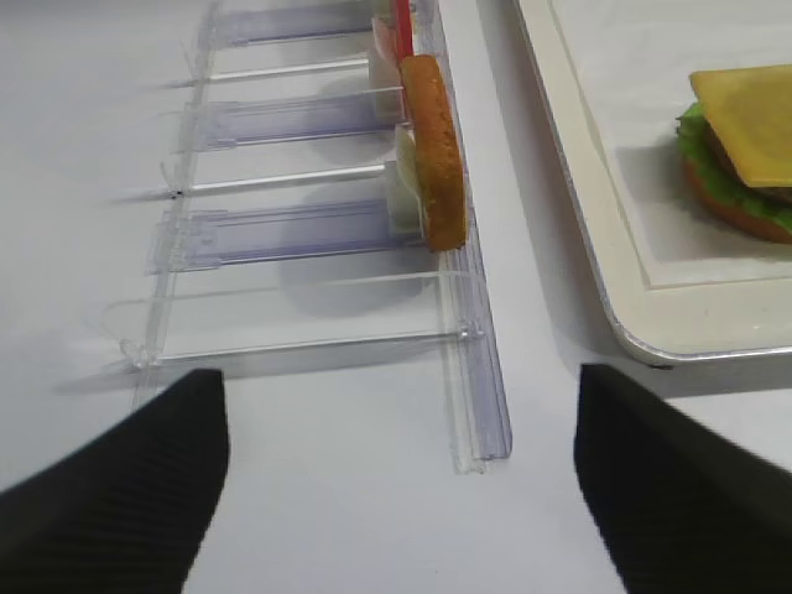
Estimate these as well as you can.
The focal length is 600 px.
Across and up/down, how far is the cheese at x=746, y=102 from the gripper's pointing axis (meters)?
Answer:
0.184 meters to the right and 0.035 meters up
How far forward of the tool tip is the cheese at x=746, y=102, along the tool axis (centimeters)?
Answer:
22.6 centimeters
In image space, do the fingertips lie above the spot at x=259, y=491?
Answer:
yes
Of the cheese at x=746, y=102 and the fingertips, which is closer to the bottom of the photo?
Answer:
the fingertips
